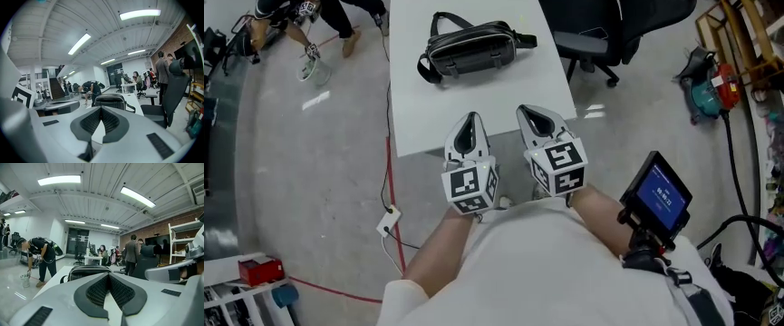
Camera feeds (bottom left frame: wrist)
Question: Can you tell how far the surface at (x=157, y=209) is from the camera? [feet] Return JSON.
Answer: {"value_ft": 5.6}

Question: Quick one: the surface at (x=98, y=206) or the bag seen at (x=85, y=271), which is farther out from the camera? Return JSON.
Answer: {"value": "surface at (x=98, y=206)"}

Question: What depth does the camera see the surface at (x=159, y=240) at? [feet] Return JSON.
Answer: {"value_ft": 5.7}

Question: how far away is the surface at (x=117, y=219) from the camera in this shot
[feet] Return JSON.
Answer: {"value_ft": 10.9}

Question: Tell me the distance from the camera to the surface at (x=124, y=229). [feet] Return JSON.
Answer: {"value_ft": 14.9}

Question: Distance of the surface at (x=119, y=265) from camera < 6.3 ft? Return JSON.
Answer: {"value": false}

